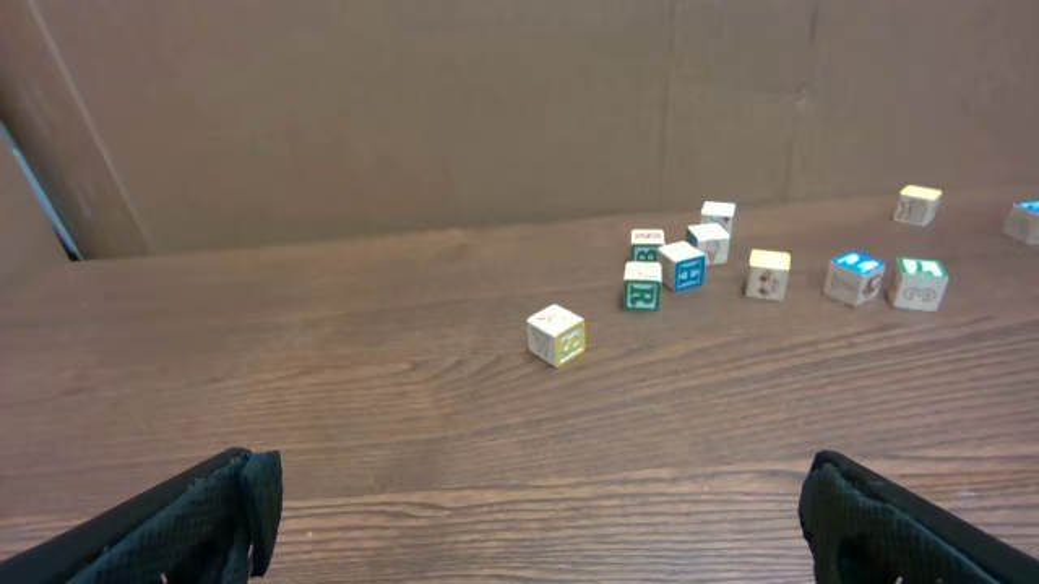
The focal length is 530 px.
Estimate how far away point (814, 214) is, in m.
0.58
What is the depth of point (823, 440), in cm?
30.9
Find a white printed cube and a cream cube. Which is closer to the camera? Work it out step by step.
White printed cube: pixel (770, 261), depth ≈ 43.3 cm
Cream cube: pixel (918, 200), depth ≈ 52.3 cm
Compare the depths: 43.3 < 52.3
Answer: white printed cube
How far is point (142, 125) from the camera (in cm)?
60.3
